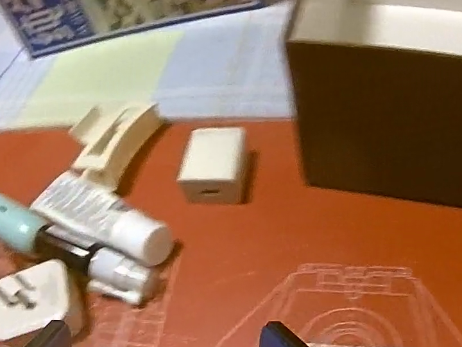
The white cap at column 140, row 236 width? Around 1.1 inches across.
